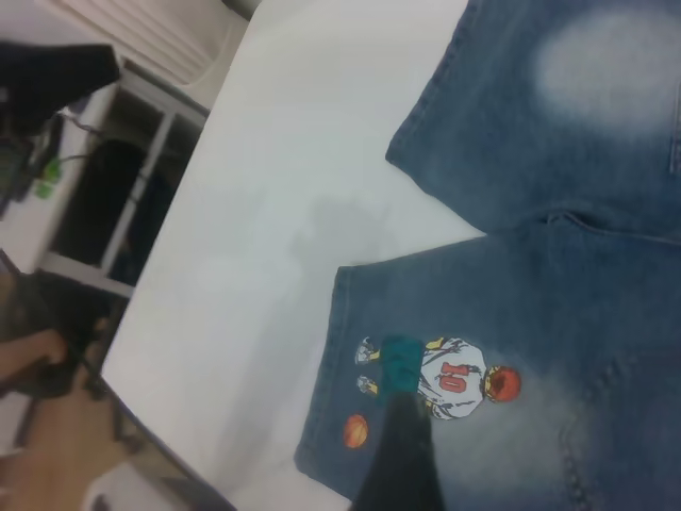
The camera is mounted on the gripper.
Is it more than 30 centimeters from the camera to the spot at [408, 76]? Yes
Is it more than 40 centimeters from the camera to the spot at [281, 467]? Yes
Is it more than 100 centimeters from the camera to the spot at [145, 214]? Yes
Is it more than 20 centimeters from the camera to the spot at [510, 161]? Yes
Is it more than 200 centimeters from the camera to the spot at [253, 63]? No
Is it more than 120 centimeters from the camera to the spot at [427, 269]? No
